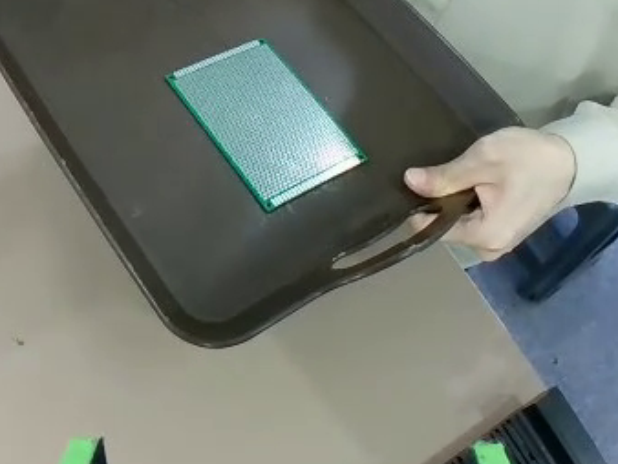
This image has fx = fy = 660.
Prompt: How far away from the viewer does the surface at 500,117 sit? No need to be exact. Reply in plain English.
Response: Estimated at 0.49 m.

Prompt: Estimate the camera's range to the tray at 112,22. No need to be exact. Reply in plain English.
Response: Estimated at 0.47 m.

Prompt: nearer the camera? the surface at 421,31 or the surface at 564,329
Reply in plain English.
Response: the surface at 421,31

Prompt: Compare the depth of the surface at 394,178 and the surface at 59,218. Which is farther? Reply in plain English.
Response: Looks like the surface at 59,218.

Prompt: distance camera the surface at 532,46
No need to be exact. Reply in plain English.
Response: Depth: 0.54 m.

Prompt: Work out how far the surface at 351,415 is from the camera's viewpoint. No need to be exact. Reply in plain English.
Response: Looks like 0.57 m.

